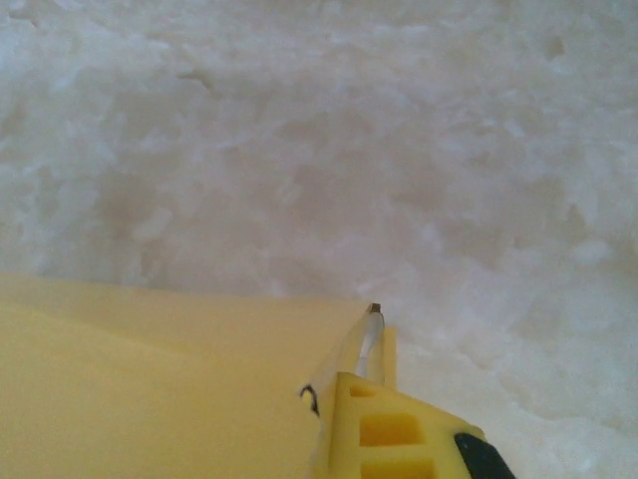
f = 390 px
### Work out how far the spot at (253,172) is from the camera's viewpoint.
233mm

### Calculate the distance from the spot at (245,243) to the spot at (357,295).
68mm

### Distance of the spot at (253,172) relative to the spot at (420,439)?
193mm

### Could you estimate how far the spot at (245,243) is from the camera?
220mm

